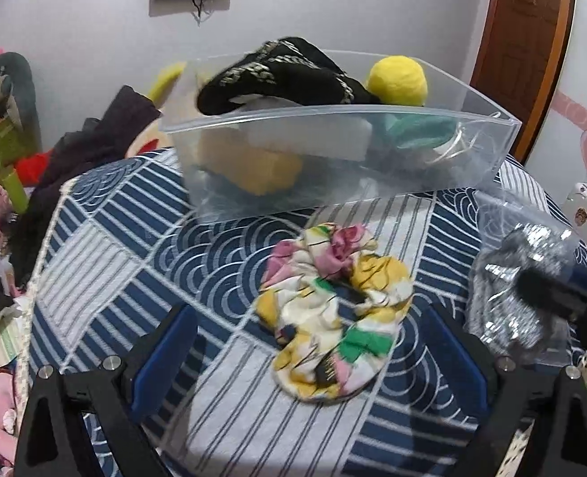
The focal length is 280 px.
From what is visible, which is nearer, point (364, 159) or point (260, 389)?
point (260, 389)

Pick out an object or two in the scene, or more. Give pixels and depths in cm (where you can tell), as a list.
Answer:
- black patterned cloth (281, 72): 11.7 cm
- yellow ball (397, 79): 15.9 cm
- wooden door (527, 28)
- floral scrunchie (334, 310): 12.1 cm
- clear plastic bin (478, 148)

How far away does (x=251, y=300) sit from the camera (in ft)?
0.464

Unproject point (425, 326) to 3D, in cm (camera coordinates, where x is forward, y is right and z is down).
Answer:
(10.5, 5.7, 3.9)

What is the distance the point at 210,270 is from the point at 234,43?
4.745ft

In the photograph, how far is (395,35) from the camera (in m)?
1.306

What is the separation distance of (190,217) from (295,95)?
102mm

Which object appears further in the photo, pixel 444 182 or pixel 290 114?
pixel 444 182

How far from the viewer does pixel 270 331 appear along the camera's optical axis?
0.428 feet

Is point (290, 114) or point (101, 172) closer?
point (290, 114)

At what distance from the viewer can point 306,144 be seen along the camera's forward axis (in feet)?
0.451

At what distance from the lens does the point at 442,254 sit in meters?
0.163

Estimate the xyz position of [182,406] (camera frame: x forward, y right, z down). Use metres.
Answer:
(0.100, -0.051, 0.075)

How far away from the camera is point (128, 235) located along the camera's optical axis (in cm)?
16.1

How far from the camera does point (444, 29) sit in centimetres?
131.0

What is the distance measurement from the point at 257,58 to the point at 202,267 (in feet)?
0.444

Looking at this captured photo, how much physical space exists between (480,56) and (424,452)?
2.424 meters

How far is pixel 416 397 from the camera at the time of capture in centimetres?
10.8
